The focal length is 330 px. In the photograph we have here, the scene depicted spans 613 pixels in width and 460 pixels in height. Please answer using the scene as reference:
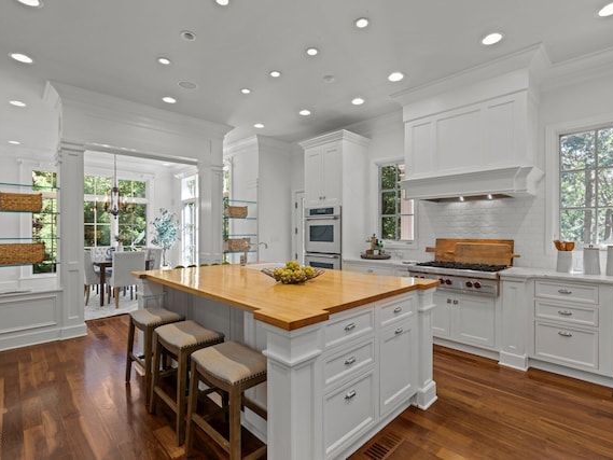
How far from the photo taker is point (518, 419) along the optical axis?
2.24m

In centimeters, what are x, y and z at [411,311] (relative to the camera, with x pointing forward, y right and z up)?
(230, 73, -57)

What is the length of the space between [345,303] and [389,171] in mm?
3664

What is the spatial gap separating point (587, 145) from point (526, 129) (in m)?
0.83

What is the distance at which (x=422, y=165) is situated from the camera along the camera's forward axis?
12.8ft

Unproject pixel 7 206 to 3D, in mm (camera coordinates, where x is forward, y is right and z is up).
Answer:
(3703, -3352, 266)

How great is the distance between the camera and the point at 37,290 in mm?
3916

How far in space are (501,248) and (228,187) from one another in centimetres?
506

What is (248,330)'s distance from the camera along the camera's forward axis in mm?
2070

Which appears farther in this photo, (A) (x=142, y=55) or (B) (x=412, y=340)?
(A) (x=142, y=55)

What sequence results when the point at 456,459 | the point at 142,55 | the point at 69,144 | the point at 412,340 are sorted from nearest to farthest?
the point at 456,459 → the point at 412,340 → the point at 142,55 → the point at 69,144

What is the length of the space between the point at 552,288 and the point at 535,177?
3.80 feet

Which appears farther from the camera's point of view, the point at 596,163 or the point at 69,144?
the point at 69,144

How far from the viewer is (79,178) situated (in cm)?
405

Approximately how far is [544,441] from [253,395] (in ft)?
5.93

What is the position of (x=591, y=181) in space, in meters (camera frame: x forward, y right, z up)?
(3.37, 2.94, 0.50)

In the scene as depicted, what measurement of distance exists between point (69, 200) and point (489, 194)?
481cm

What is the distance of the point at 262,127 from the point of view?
5504 millimetres

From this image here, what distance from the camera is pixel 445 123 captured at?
373 centimetres

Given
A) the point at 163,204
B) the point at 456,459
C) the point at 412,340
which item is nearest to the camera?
the point at 456,459

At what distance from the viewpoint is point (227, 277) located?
2.67 metres

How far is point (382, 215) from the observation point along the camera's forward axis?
5.04 metres

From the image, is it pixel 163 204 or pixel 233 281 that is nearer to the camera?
pixel 233 281
